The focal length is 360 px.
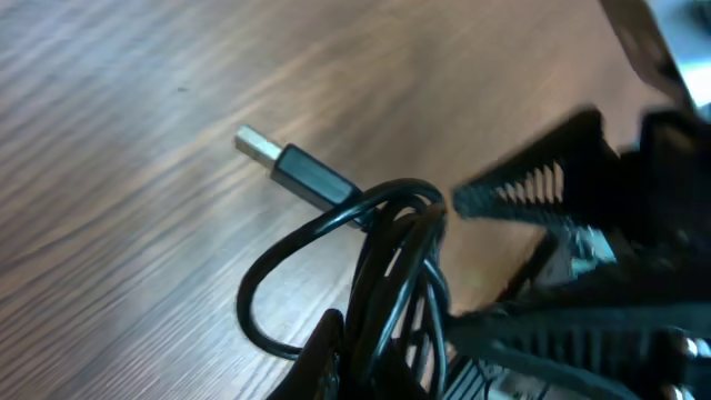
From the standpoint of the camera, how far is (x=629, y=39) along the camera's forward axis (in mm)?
127

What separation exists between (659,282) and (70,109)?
264 millimetres

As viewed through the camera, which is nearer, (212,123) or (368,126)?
(212,123)

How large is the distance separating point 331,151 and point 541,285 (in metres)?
0.342

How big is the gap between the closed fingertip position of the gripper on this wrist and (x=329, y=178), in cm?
4.1

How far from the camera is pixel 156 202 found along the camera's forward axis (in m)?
0.225

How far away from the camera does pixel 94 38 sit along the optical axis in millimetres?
195

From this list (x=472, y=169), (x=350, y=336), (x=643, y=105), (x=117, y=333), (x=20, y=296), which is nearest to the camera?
(x=350, y=336)

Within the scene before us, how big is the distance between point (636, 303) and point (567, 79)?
45.9cm

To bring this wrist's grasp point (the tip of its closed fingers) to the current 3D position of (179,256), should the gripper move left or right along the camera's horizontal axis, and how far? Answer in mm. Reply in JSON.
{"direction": "left", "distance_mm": 116}

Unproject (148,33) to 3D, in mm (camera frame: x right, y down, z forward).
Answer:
(-121, -97, 208)

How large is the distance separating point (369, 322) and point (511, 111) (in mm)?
395

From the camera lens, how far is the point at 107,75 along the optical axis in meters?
0.201

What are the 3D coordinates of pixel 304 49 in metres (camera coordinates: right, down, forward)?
(-0.038, -0.110, 0.262)

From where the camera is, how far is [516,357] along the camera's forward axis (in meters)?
0.119

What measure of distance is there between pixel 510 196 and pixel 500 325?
9.5cm

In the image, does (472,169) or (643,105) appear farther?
(643,105)

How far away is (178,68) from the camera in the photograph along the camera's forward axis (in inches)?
8.65

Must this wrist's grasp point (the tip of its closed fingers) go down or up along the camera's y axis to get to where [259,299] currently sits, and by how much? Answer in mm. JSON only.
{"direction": "down", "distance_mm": 42}

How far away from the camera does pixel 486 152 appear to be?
39.6cm

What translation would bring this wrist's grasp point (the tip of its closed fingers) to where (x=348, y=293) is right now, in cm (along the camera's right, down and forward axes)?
(-0.6, 4.9, 22.7)

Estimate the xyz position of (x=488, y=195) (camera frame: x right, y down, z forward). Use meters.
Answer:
(0.070, -0.003, 0.191)

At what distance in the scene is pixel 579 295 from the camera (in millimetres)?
101

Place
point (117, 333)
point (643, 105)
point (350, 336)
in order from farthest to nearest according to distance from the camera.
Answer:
point (643, 105)
point (117, 333)
point (350, 336)

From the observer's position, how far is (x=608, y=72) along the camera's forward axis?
520mm

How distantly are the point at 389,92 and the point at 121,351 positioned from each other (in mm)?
273

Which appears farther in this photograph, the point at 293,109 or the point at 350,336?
the point at 293,109
